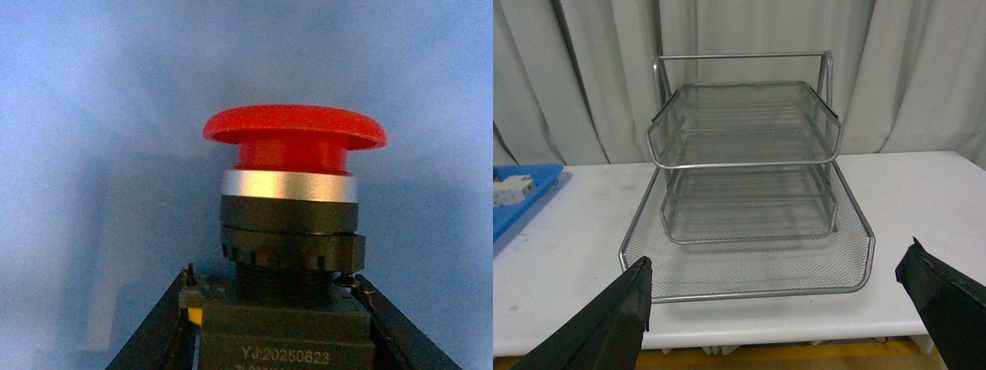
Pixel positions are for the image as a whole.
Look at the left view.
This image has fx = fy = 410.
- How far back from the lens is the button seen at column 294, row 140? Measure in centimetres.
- 8.5 cm.
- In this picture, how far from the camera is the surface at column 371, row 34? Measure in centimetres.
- 12.6 cm.
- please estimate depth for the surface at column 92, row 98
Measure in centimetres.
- 11.9 cm.
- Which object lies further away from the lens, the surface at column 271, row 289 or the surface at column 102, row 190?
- The surface at column 102, row 190.
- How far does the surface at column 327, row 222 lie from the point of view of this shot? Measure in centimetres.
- 8.2 cm.
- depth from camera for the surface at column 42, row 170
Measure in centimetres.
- 11.5 cm.
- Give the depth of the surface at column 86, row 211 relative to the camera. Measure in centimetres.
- 11.5 cm.
